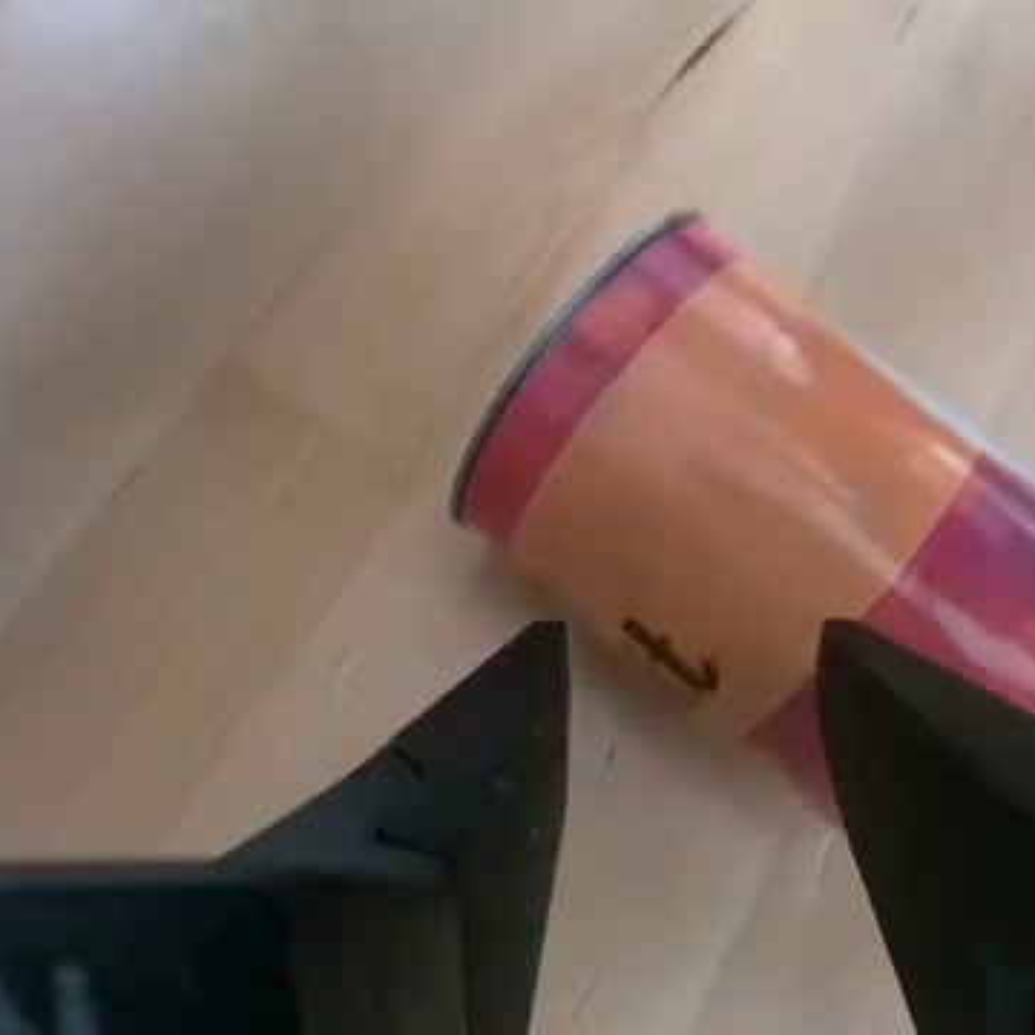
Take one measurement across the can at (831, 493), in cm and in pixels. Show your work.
Real size: about 5.3 cm
Endpoints: (684, 685), (911, 391)
Apparent size = sqrt((911 - 684)^2 + (685 - 391)^2) = 371 px
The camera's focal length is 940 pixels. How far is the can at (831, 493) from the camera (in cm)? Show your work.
Distance = focal length * real size / apparent size = 940 * 5.3 / 371 = 13.4 cm
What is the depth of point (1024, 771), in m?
0.070
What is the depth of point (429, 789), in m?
0.066
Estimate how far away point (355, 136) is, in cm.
20.8
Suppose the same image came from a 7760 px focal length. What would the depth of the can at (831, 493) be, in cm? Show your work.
Distance = focal length * real size / apparent size = 7760 * 5.3 / 371 = 110.9 cm
